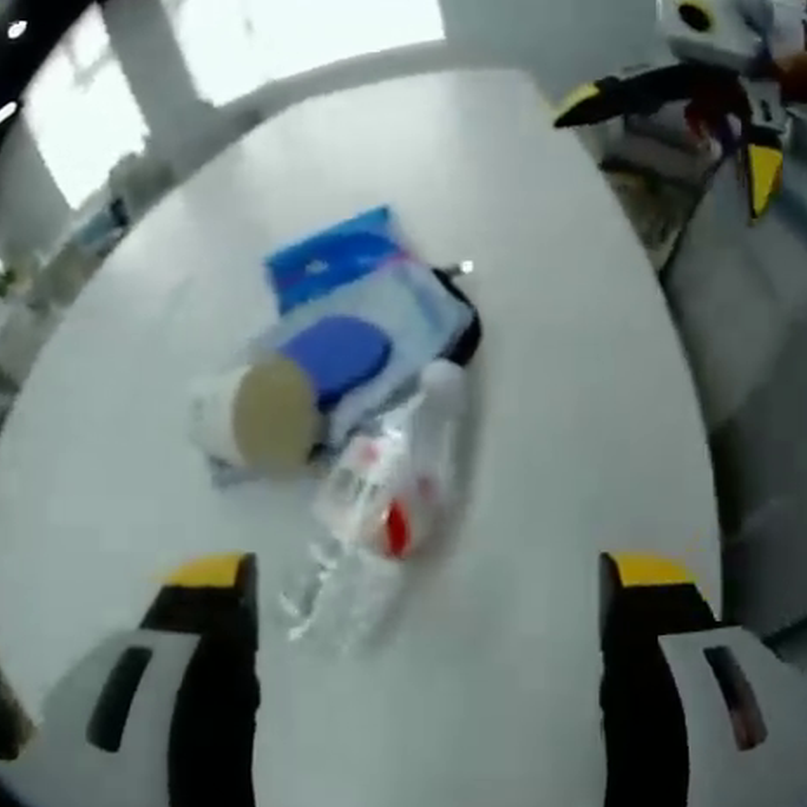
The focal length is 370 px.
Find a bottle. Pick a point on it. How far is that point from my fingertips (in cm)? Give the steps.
Where the fingertips would meet: pixel (415, 547), depth ≈ 12.4 cm
Bottle: pixel (386, 492), depth ≈ 16.7 cm
Ahead = object depth − fingertip depth = 16.7 − 12.4 = 4.3 cm
Right of the fingertips ≈ -1.4 cm
Down from the fingertips ≈ -1.1 cm
Straight-line distance = √(ahead² + right² + down²) = √(4.3² + (-1.4)² + (-1.1)²) = 4.7 cm
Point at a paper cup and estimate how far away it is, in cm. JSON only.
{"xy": [255, 413], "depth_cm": 18.4}
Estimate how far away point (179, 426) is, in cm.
28.5
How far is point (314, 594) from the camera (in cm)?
19.4
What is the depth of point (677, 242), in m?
0.254
